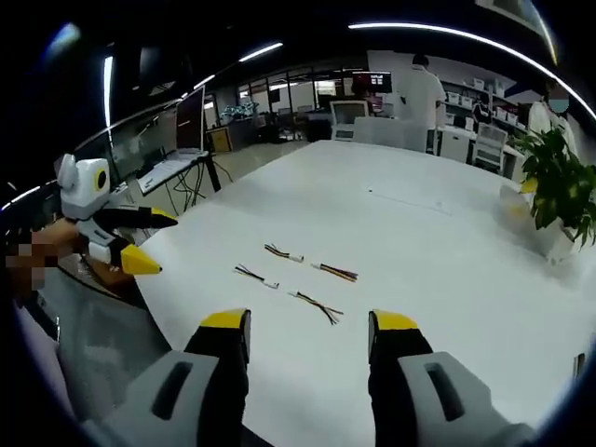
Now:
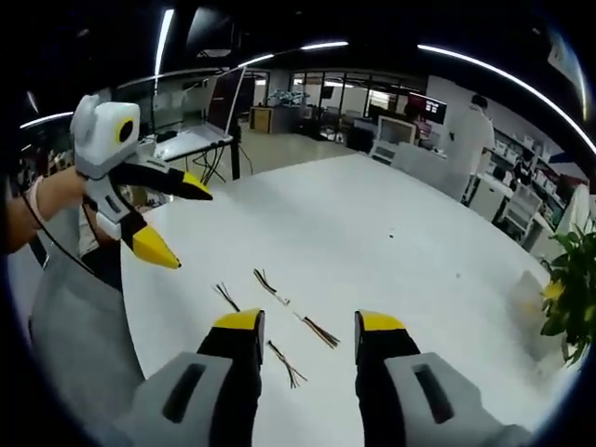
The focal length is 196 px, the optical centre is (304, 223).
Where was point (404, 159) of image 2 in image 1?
[364, 133]
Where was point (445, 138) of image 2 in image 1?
[398, 104]
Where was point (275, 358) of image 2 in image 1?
[307, 304]
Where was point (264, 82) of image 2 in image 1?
[211, 104]
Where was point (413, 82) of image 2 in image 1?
[353, 62]
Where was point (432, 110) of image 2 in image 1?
[378, 82]
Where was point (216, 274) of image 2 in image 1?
[232, 259]
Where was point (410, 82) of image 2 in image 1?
[350, 63]
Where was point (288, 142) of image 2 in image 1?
[251, 153]
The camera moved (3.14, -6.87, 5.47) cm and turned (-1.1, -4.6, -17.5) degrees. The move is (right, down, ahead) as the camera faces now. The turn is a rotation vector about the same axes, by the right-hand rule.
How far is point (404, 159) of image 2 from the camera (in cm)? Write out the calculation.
Same point in image 1: (364, 133)
Lens distortion: too large to triangulate
Depth ≈ 101.0 cm
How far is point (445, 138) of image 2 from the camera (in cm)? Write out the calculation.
Same point in image 1: (398, 104)
Lens distortion: too large to triangulate
Depth ≈ 282.8 cm
